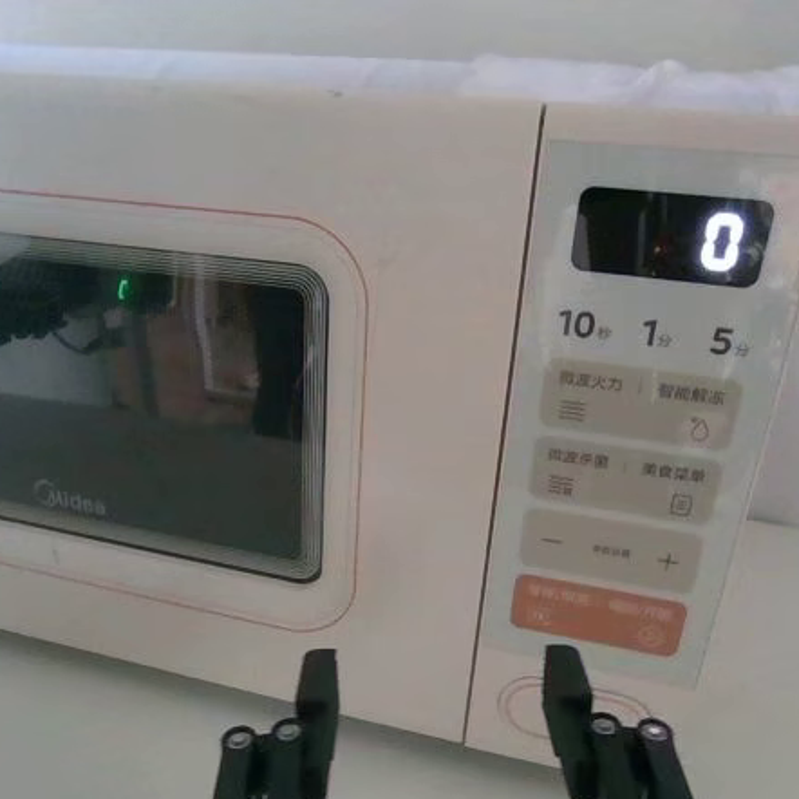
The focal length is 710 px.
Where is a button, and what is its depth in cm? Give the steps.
Position in the image: (593, 546)
Edge pixels: (523, 534), (698, 565)
Apparent size = sqrt((698 - 523)^2 + (565 - 534)^2) = 178 px
Actual size: about 5.8 cm
Distance = focal length * actual size / apparent size = 710 * 5.8 / 178 = 23.1 cm
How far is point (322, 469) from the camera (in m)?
0.26
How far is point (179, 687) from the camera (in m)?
0.33
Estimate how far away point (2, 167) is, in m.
0.25
